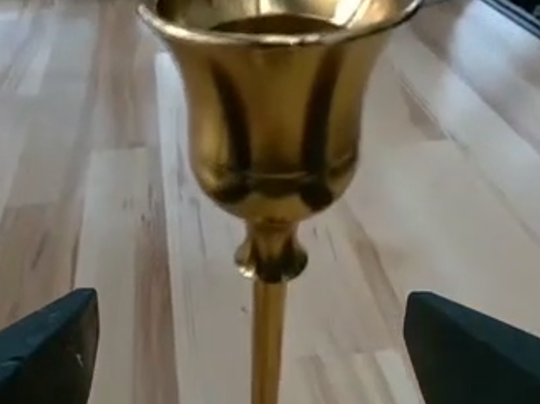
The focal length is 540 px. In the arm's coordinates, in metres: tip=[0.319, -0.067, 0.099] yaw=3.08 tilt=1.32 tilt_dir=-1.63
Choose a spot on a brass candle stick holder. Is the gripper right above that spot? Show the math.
Brass candle stick holder: pixel (274, 20)
Where the gripper would land: (259, 327)
Gap right in the image ≈ 0.001 m
Gap up in the image ≈ 0.002 m
Image right, in the arm's axes = (cos(yaw), sin(yaw)) = (cos(3.08), sin(3.08)) = (-0.998, 0.062)
Image up, in the arm's axes = (-sin(yaw), cos(yaw)) = (-0.062, -0.998)
Move = gap right × image right + gap up × image up = 0.001 × (-0.998, 0.062) + 0.002 × (-0.062, -0.998) = (-0.001, -0.002) m
Goal = tip + move = (0.319, -0.067) + (-0.001, -0.002) = (0.318, -0.069) m
Distance to move = √((-0.001)² + (-0.002)²) = 0.002 m
Lined up (within 0.02 m)? 0.002 < 0.02, so yes
